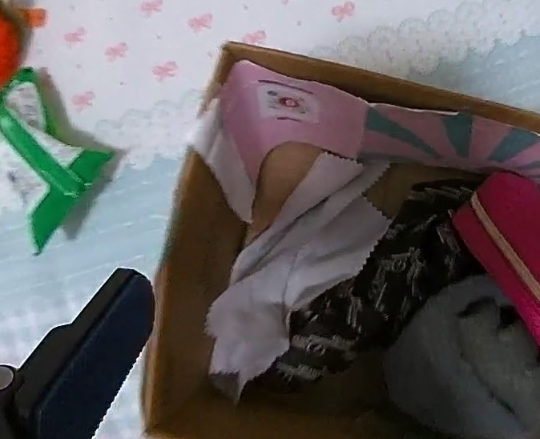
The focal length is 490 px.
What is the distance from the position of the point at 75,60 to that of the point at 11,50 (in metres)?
0.05

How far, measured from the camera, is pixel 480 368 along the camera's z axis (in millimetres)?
218

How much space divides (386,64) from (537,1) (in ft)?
0.42

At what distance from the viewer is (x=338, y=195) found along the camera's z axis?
296 mm

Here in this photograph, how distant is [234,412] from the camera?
0.25 m

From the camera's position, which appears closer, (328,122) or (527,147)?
(527,147)

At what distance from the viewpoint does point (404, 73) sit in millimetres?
306

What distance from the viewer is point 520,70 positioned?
1.003ft

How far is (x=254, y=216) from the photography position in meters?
0.30

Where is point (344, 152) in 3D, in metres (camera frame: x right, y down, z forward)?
(0.043, -0.038, 0.280)

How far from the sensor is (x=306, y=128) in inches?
10.24

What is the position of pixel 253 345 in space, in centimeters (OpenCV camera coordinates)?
(-1.1, 7.0, 27.1)

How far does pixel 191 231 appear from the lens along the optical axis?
0.729 feet

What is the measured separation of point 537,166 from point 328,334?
0.14 meters

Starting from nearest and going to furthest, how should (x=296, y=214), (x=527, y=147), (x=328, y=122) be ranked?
(x=527, y=147) → (x=328, y=122) → (x=296, y=214)

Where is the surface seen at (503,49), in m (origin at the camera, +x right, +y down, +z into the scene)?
(0.163, -0.118, 0.305)

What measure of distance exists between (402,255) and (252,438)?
129 millimetres

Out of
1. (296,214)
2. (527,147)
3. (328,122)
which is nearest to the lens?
(527,147)

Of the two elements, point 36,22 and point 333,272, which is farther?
point 36,22

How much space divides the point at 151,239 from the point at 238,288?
0.07 m

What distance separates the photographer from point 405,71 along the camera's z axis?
306mm

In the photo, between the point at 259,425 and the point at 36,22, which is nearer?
the point at 259,425

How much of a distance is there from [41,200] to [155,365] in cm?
13.6
